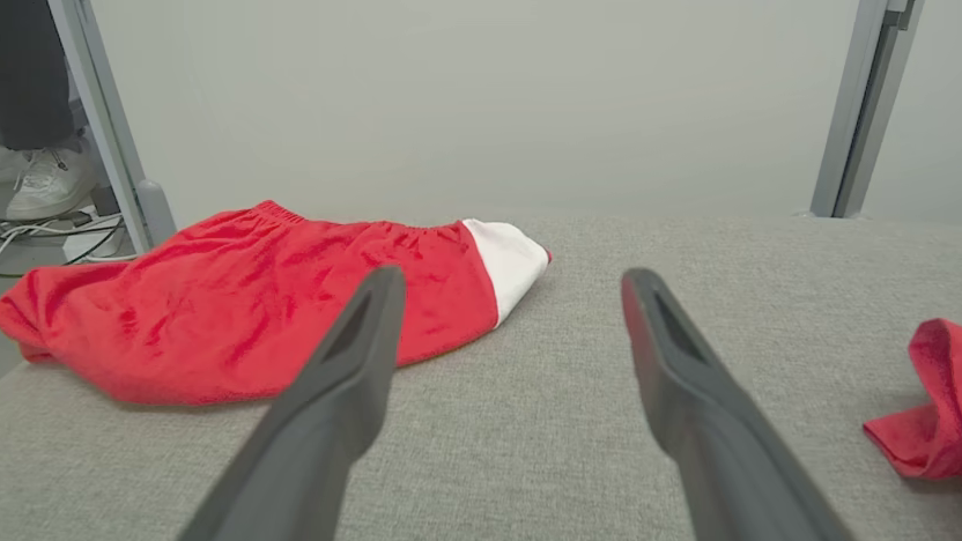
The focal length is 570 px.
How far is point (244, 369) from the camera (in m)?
0.274
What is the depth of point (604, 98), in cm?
70.3
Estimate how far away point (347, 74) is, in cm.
73.4
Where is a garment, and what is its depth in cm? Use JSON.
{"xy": [193, 324], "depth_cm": 29.0}
